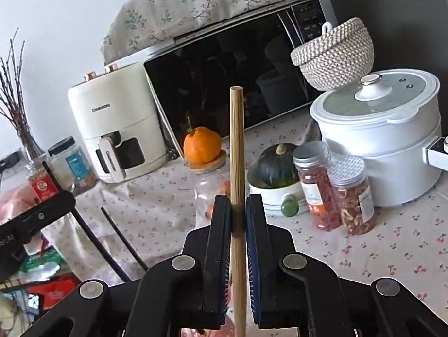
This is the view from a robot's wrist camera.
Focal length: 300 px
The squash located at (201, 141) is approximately 3 inches in width.
